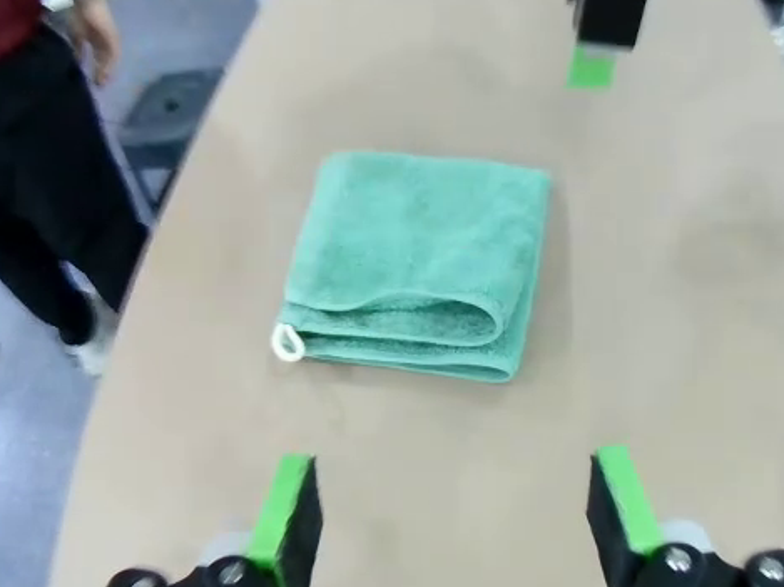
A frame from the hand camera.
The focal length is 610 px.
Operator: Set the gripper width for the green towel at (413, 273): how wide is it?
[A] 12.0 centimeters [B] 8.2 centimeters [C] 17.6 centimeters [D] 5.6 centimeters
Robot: C
